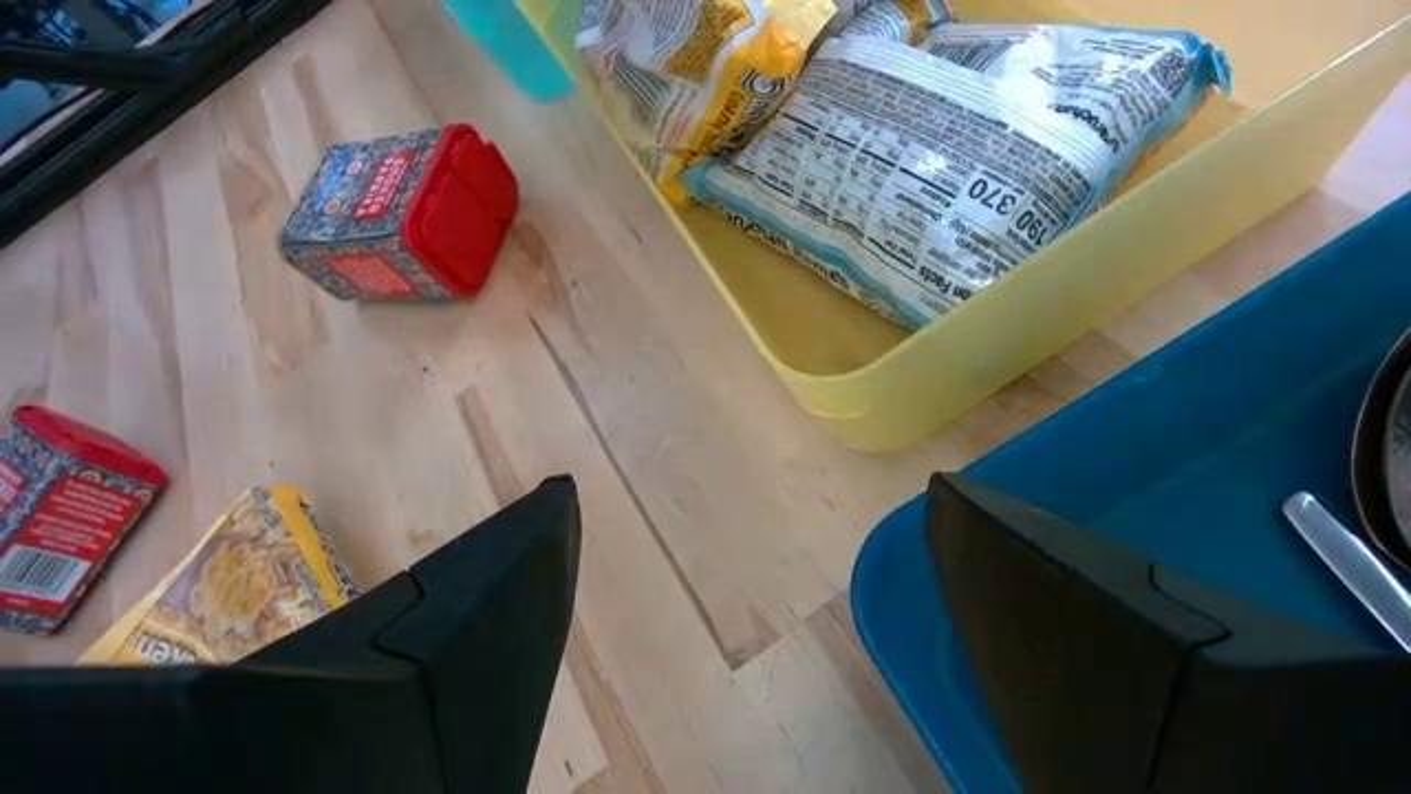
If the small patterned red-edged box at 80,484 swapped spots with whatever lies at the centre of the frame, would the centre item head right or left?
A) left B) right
A) left
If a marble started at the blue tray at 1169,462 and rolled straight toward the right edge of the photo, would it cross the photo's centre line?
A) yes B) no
B) no
